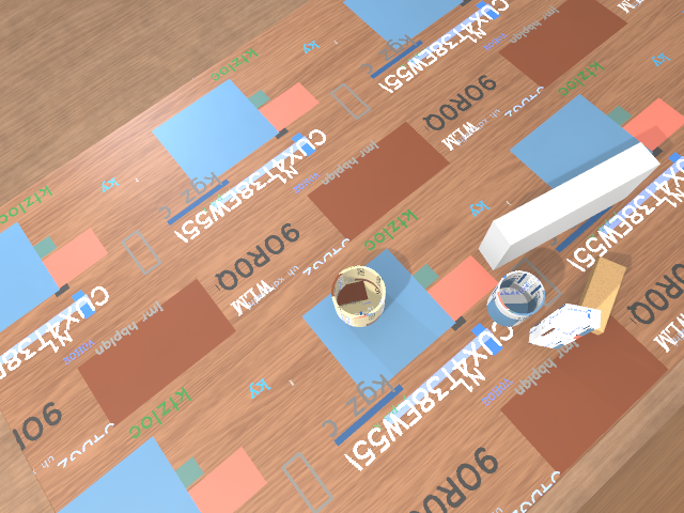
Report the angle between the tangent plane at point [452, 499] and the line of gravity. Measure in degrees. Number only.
90

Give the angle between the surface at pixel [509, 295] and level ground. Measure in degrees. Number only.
0

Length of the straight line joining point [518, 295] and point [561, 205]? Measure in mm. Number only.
92

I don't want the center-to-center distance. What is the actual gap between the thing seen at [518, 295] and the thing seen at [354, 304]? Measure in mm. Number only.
96

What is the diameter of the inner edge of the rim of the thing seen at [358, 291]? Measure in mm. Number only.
44

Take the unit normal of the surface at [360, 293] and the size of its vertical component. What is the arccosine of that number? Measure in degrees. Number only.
0

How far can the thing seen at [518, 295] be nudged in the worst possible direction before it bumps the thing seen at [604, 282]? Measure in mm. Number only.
40

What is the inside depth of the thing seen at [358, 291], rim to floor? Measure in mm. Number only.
36

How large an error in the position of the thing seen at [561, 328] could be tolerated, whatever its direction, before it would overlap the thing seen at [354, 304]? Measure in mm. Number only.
136

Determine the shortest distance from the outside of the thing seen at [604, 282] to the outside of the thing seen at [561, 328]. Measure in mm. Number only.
17

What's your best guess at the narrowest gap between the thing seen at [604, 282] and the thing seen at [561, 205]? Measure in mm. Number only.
39

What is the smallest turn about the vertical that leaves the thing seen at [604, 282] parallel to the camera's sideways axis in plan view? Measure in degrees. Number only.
63

